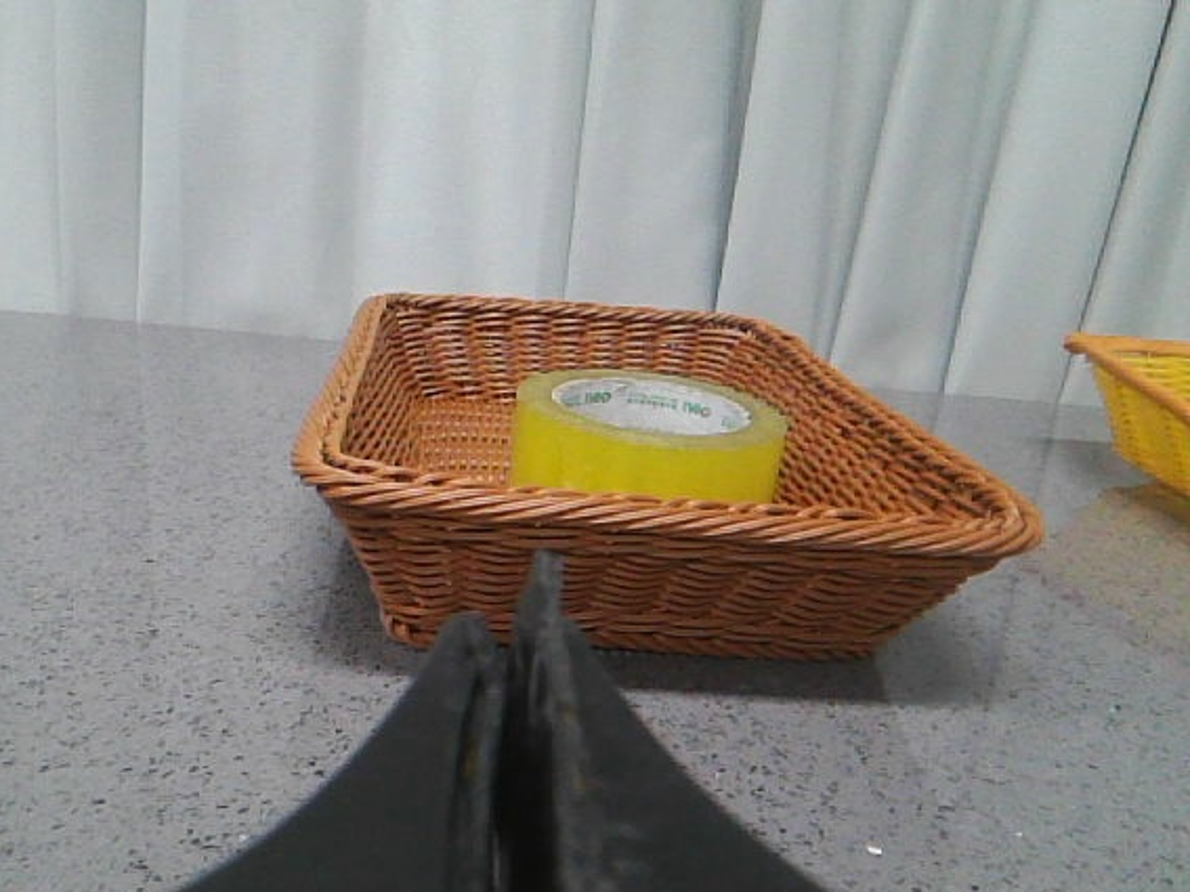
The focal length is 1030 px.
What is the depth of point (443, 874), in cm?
6.7
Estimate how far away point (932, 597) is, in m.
0.336
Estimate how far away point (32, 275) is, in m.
0.763
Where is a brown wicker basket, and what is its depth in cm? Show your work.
Pixel: (477, 550)
Endpoints: (292, 465), (1016, 492)
Size in the image = √((1016 - 292)² + (492 - 465)²) = 725 px
True size ≈ 23.9 cm
Depth = focal length · true size / size in the image = 1030 · 23.9 / 725 = 34.0 cm
